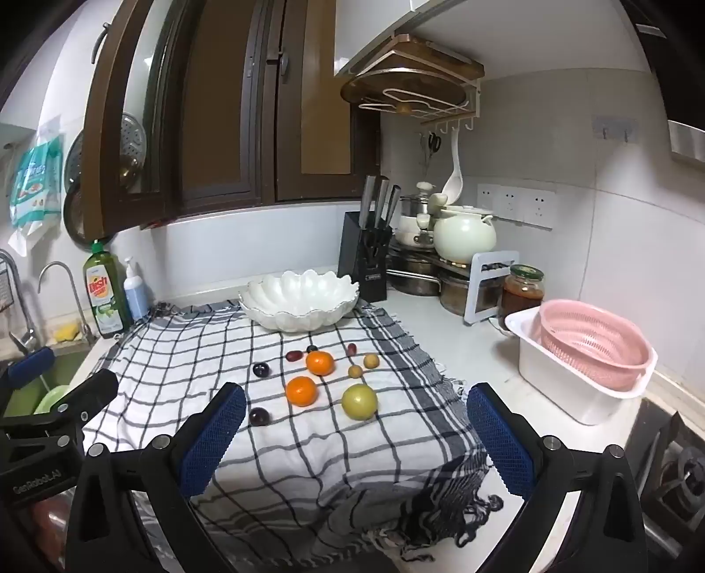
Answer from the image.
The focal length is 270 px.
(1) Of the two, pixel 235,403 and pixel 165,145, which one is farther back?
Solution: Pixel 165,145, I'd say.
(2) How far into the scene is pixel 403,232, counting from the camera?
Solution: Looks like 0.740 m.
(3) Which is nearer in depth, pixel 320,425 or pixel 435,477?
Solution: Pixel 435,477, I think.
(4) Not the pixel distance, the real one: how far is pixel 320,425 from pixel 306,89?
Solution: Roughly 0.904 m.
